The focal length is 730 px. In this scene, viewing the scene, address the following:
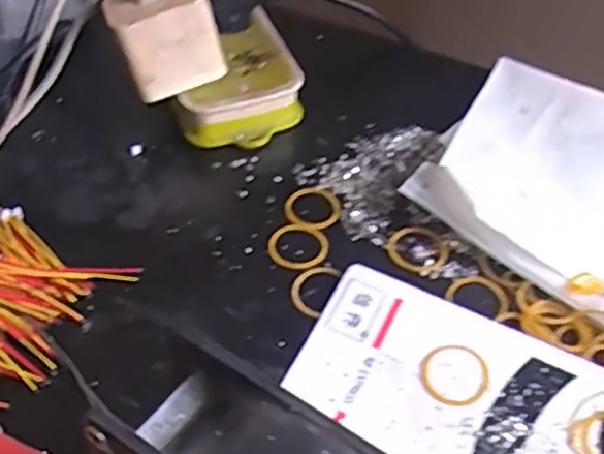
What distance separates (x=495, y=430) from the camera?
0.323m

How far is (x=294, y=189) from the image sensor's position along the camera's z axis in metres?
0.416

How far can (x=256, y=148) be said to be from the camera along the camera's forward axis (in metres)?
0.442

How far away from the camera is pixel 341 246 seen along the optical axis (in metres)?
0.391

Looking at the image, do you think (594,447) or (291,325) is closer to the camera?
(594,447)

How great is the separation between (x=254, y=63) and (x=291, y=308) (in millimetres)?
162

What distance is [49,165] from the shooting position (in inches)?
16.49

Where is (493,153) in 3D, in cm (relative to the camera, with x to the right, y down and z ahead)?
(10.8, -4.1, 40.6)

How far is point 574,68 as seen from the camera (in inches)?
35.12

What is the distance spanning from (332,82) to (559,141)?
0.148m

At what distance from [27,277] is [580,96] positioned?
351 millimetres

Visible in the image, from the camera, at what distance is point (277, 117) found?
0.437 metres

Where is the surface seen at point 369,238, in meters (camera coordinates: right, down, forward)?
(0.037, 0.006, 0.394)

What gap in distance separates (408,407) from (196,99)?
209 millimetres

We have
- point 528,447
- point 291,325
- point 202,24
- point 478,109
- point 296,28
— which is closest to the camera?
point 528,447

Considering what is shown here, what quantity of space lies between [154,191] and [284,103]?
0.307 feet

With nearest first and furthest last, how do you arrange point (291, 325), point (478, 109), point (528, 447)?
1. point (528, 447)
2. point (291, 325)
3. point (478, 109)

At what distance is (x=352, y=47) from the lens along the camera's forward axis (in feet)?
1.672

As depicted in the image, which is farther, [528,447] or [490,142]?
[490,142]

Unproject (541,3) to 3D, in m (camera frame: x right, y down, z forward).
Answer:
(0.288, -0.268, 0.858)

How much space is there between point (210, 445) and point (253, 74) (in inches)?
10.97

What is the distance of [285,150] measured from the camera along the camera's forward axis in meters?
0.435
